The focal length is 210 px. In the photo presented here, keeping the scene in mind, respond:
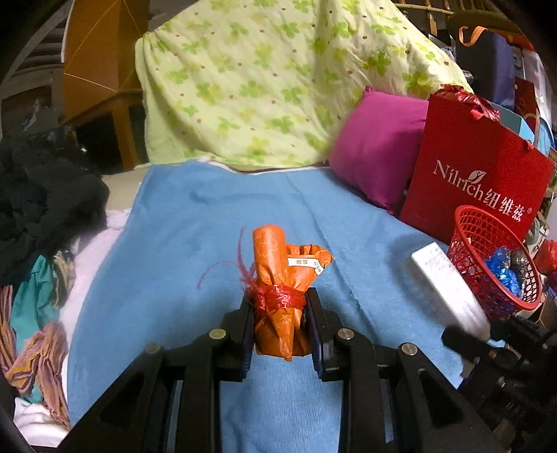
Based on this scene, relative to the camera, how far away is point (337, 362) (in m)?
0.067

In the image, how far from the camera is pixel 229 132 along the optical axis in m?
0.797

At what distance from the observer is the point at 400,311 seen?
0.919 feet

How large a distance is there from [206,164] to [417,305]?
70.1 centimetres

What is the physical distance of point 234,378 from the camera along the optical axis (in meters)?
0.067

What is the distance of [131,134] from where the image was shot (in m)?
0.714

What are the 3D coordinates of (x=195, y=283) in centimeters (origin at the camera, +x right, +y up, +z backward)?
(-14.5, -8.0, -35.0)

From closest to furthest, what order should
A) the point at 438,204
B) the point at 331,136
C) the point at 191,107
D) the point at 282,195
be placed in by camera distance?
the point at 438,204 → the point at 282,195 → the point at 191,107 → the point at 331,136

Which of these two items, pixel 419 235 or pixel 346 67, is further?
pixel 346 67

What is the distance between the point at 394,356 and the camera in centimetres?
6.4

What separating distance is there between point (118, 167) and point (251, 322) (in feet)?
3.442

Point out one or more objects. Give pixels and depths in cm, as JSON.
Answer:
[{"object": "magenta cushion", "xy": [379, 146], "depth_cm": 47.1}, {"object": "blue blanket", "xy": [195, 222], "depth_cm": 49.6}]

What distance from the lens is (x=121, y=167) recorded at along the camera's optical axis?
0.756m

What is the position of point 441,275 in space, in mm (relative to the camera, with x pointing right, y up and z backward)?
(130, -29, -130)

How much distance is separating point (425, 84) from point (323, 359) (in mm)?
770

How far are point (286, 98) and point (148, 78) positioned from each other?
682mm

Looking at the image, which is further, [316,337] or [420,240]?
[420,240]

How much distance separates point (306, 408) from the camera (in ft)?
0.605
